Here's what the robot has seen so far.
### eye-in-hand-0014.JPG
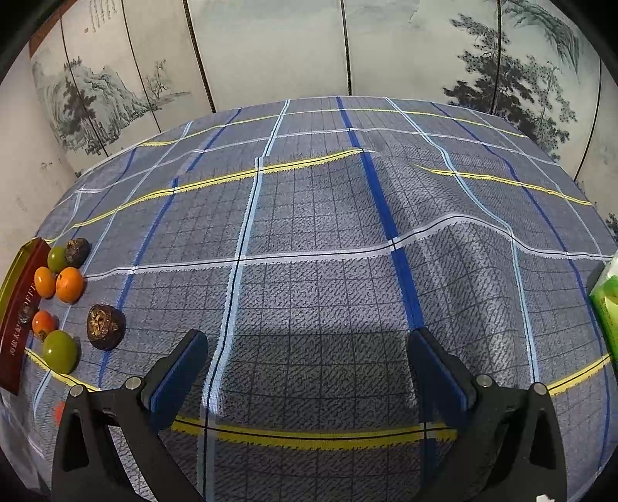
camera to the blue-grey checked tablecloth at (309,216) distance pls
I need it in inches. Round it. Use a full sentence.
The depth of the blue-grey checked tablecloth at (309,216) is 7 inches.
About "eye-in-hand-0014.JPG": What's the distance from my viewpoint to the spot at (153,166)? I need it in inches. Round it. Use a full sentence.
The spot at (153,166) is at a depth of 12 inches.
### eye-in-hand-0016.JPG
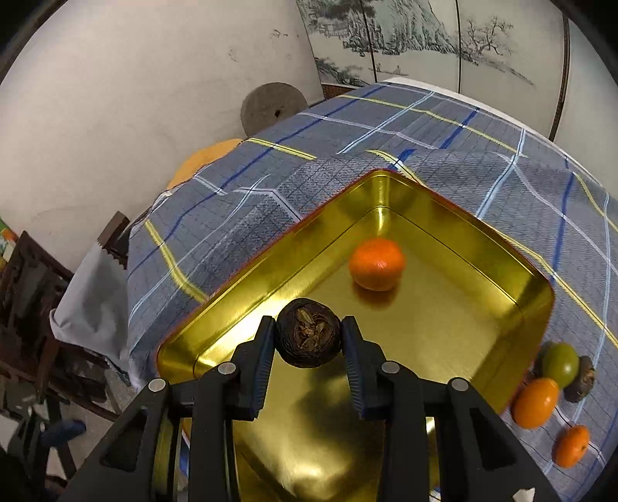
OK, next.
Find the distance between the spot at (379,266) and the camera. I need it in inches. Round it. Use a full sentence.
From the lens, the spot at (379,266) is about 6 inches away.
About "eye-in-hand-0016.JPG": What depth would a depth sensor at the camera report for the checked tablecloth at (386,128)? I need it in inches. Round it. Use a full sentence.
The range from the camera to the checked tablecloth at (386,128) is 12 inches.
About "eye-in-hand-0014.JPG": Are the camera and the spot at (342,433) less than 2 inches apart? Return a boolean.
False
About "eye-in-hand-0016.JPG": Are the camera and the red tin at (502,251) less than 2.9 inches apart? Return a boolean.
False
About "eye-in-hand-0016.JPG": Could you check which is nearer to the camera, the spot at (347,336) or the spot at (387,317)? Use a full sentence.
Between the spot at (347,336) and the spot at (387,317), the one that comes first in depth is the spot at (347,336).
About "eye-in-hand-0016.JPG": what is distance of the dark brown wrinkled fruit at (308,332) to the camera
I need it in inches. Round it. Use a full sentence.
The scene depth at the dark brown wrinkled fruit at (308,332) is 4 inches.
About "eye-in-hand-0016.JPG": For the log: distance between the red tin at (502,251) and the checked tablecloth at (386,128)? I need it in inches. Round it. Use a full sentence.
Measured point to point, the red tin at (502,251) and the checked tablecloth at (386,128) are 10 inches apart.
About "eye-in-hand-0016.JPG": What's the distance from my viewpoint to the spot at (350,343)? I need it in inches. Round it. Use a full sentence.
The scene depth at the spot at (350,343) is 4 inches.
